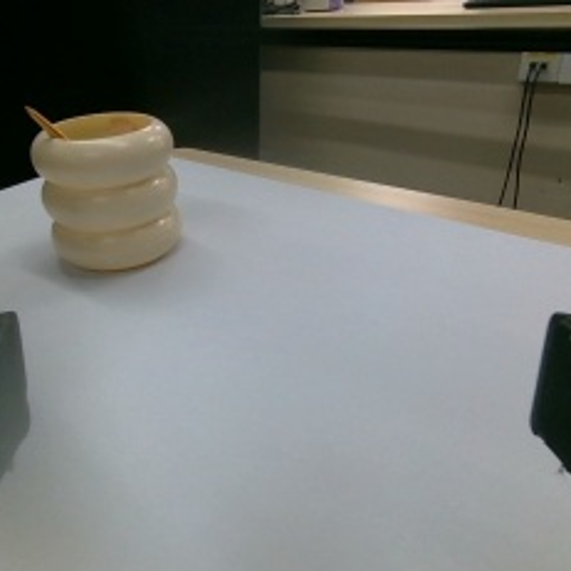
1. Would you mind estimating how wide the cup located at x=102, y=166 is? Round it.
A grasp on the cup located at x=102, y=166 requires a jaw opening of about 10 cm.
2. distance from camera to the cup located at x=102, y=166? Round it.
Seen from the camera, the cup located at x=102, y=166 lies at a depth of 36 cm.
